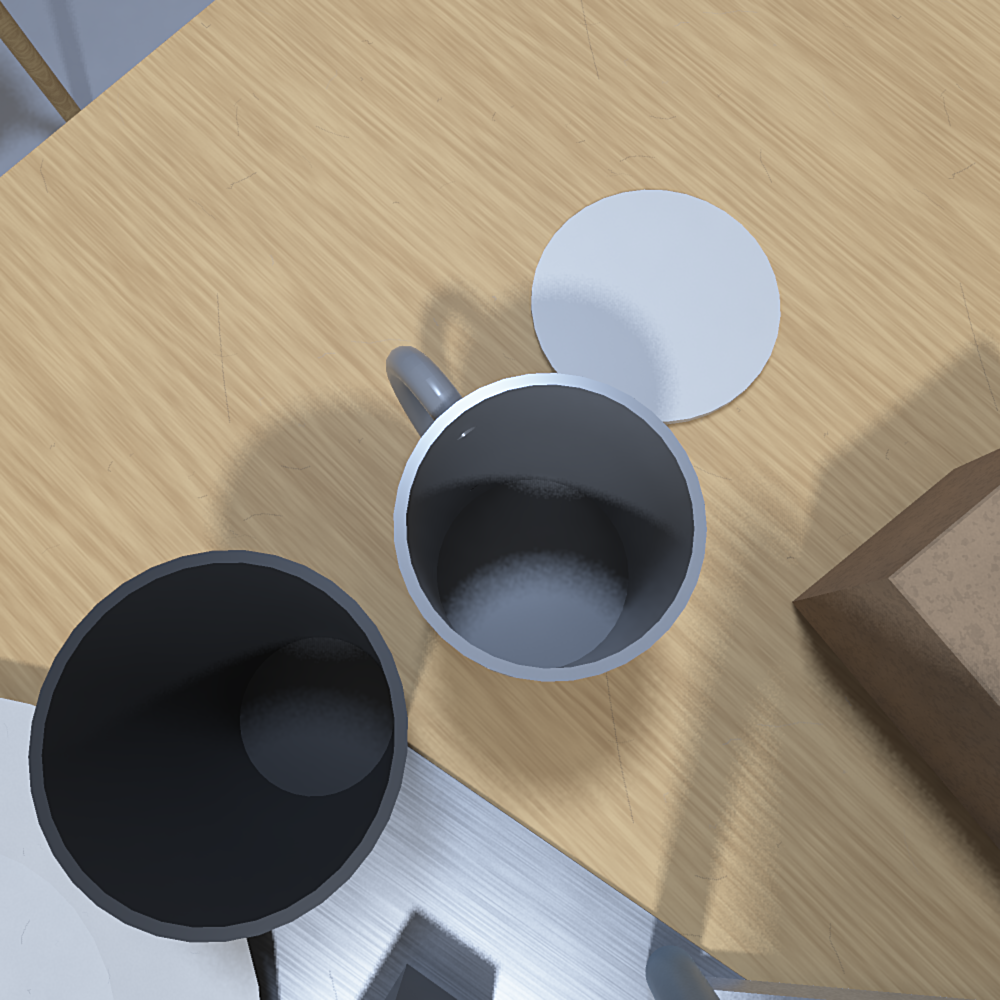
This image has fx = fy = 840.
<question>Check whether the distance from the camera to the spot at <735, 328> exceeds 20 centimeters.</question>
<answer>yes</answer>
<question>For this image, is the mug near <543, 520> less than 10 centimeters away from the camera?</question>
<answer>no</answer>
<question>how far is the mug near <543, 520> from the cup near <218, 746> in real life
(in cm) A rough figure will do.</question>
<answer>about 13 centimeters</answer>
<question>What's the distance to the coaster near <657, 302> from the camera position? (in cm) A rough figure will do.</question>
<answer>about 33 centimeters</answer>
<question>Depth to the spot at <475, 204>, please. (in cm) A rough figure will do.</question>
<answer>about 34 centimeters</answer>
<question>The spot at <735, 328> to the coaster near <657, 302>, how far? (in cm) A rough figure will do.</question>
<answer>about 3 centimeters</answer>
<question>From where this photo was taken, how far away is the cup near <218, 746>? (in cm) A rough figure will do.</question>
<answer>about 27 centimeters</answer>
